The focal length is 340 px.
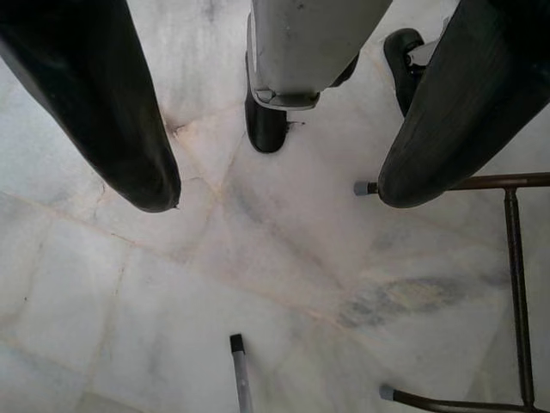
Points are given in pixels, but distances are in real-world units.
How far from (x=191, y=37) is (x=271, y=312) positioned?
19.59 inches

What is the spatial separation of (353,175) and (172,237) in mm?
343

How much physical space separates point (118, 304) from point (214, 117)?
0.37 meters

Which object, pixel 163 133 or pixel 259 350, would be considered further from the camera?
pixel 259 350

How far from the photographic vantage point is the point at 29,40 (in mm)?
64

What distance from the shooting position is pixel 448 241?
64.1 cm

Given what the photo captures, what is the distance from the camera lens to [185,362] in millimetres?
622

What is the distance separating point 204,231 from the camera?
0.61 m

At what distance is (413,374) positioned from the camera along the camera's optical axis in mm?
652

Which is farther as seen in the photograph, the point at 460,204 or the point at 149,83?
the point at 460,204

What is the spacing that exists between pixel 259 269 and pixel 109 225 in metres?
0.27

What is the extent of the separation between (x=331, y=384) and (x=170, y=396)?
0.969 ft

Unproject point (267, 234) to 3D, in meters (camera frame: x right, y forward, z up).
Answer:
(-0.013, 0.622, -0.040)

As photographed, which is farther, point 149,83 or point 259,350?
point 259,350

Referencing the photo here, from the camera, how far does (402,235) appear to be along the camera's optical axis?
2.084ft

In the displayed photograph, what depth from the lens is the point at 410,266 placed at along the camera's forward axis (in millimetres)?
639

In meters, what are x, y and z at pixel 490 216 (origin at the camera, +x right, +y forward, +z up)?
(0.404, 0.645, -0.009)

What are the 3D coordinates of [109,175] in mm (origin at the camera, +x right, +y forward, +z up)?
(-37, 77, 8)

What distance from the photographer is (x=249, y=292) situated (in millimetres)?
623

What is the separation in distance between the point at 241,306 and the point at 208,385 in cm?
15.7

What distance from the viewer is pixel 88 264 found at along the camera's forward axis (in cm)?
59.7
